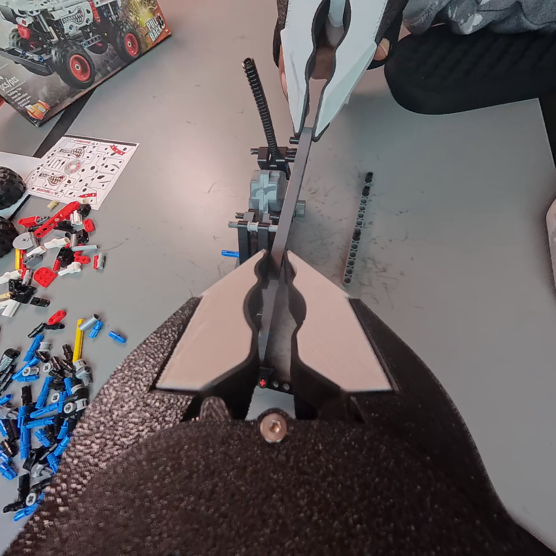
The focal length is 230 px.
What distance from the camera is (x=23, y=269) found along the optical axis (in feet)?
0.82

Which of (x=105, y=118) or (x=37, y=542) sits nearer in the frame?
(x=37, y=542)

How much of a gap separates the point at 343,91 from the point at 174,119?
25.4 cm

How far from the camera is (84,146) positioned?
319mm

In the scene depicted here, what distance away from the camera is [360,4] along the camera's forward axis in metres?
0.15

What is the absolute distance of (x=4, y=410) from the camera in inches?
7.65

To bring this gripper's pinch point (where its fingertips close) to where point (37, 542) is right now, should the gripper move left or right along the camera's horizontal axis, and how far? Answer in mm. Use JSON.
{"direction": "left", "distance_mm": 41}

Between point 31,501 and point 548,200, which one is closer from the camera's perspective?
point 31,501

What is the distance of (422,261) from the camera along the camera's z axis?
19.5 centimetres

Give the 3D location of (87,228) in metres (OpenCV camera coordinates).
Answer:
(-0.211, -0.054, 0.259)

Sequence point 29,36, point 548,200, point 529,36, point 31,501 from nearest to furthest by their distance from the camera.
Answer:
point 31,501 → point 548,200 → point 529,36 → point 29,36

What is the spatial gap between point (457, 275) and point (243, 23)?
49.2 cm

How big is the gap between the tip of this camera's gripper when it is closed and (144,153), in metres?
0.27

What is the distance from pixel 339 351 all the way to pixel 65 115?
0.52 metres

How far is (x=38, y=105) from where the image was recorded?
1.104ft

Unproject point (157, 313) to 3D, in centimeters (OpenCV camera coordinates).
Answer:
(-11.1, 3.3, 21.4)

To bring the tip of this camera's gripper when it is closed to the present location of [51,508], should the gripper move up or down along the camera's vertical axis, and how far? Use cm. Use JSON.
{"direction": "down", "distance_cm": 5.7}

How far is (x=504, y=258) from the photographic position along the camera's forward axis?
0.609 feet

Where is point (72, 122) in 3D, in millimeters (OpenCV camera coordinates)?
(-306, -232, 347)

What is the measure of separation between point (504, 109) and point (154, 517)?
38.4cm

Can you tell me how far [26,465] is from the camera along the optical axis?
17.6cm

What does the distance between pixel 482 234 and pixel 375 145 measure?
0.14m

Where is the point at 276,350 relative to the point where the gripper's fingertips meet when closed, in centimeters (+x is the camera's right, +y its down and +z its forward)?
(-0.1, 7.2, 3.4)

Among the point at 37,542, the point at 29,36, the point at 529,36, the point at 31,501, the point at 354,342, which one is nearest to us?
the point at 37,542

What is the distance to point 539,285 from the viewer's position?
17.5 centimetres

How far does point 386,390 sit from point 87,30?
21.44 inches

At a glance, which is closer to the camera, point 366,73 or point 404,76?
point 404,76
